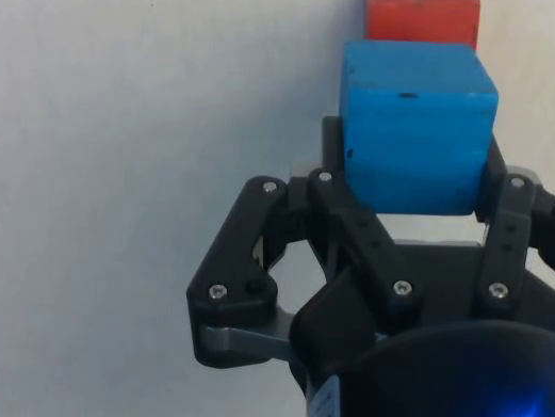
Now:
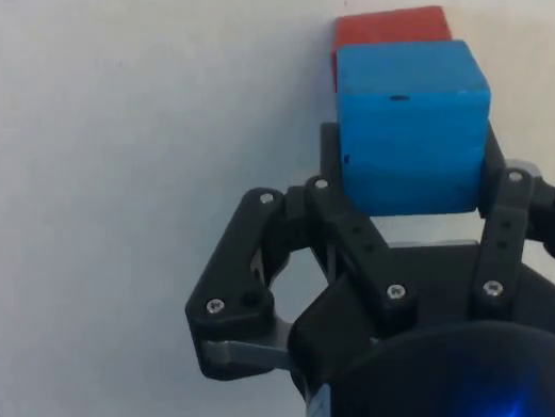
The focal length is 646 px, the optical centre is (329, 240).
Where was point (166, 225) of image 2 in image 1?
[175, 175]
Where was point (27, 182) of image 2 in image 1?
[40, 120]
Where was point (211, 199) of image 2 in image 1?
[223, 152]
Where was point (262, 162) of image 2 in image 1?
[278, 118]
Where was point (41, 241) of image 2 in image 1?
[44, 182]
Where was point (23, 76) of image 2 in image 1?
[53, 10]
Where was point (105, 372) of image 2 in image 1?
[91, 325]
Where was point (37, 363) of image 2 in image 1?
[21, 311]
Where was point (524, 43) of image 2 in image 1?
[534, 22]
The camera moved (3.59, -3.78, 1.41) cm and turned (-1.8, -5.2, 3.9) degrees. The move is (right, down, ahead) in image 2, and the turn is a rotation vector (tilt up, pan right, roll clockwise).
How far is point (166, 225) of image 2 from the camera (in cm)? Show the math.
Match in image 1: (175, 175)
Lens distortion: small
Corrected for the turn = (175, 175) rotated by (1.8, 5.2, -3.9) degrees = (231, 164)
Disparity in x = 231 - 166 = 65 px
Pixels from centre = 231 - 329 = -98 px
Depth = (focal length * move right - pixels from centre * move ahead) / disparity = (646 * 3.59 - (-98) * 1.41) / 65 = (2319.14 - (-138.18)) / 65 = 2457.32 / 65 = 37.8 cm
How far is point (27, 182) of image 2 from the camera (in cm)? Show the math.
Match in image 1: (40, 120)
Lens distortion: small
Corrected for the turn = (40, 120) rotated by (1.8, 5.2, -3.9) degrees = (99, 121)
Disparity in x = 99 - 27 = 72 px
Pixels from centre = 99 - 329 = -230 px
Depth = (focal length * move right - pixels from centre * move ahead) / disparity = (646 * 3.59 - (-230) * 1.41) / 72 = (2319.14 - (-324.3)) / 72 = 2643.44 / 72 = 36.7 cm
